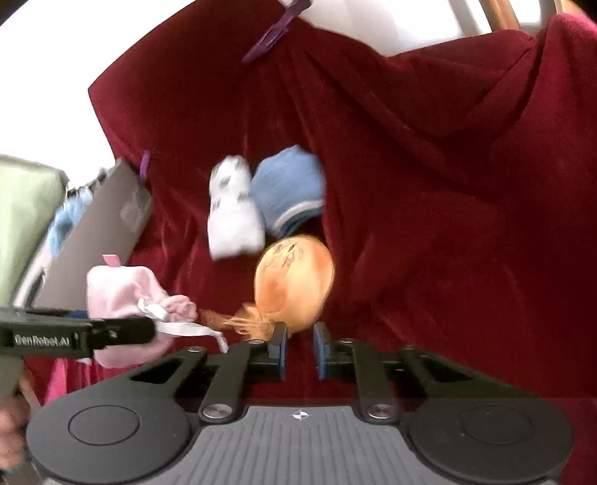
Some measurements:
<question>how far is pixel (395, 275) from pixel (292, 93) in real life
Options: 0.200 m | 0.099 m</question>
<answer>0.200 m</answer>
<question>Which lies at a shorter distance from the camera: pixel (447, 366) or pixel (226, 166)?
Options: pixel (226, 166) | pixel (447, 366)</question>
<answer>pixel (447, 366)</answer>
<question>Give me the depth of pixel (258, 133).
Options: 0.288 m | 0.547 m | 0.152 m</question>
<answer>0.288 m</answer>
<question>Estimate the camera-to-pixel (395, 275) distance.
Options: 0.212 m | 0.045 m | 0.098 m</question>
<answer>0.212 m</answer>
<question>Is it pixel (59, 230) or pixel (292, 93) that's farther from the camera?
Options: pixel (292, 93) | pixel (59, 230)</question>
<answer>pixel (59, 230)</answer>
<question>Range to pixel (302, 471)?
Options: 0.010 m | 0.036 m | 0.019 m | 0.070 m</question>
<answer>0.036 m</answer>
